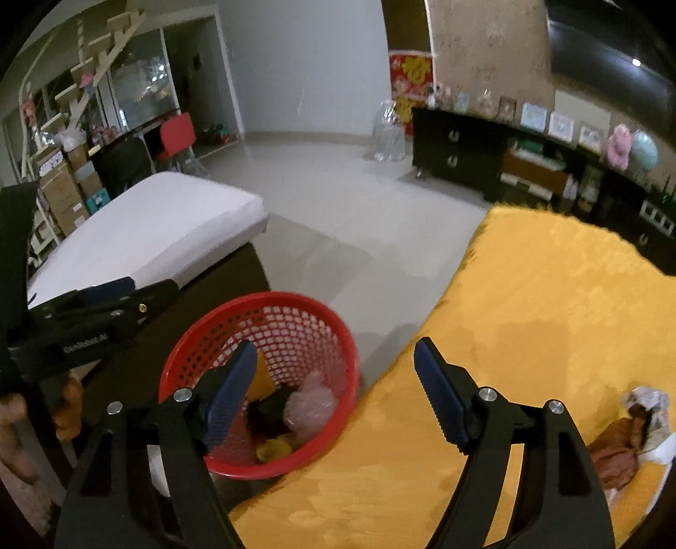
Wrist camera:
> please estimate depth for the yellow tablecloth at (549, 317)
Approximately 22.6 centimetres.
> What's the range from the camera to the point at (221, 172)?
Approximately 210.6 centimetres.
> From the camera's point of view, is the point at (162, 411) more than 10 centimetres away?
No.
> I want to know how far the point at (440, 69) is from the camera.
Approximately 116.2 centimetres.
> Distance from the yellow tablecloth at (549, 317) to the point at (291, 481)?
Approximately 31.3 centimetres.
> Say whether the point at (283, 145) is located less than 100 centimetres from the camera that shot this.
No.
